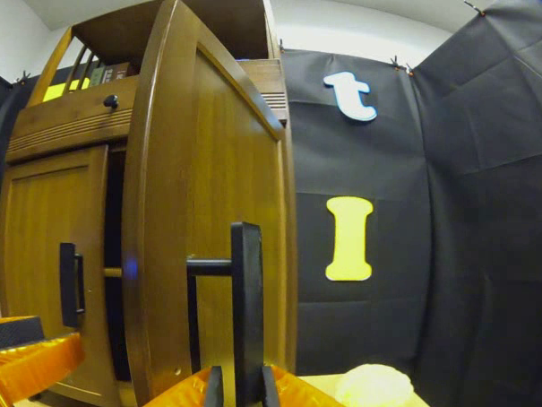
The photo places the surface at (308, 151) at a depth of 1000 mm.
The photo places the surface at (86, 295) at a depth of 353 mm.
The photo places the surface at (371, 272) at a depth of 931 mm.
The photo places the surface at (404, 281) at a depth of 931 mm.
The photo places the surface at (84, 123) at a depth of 410 mm.
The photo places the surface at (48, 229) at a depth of 375 mm.
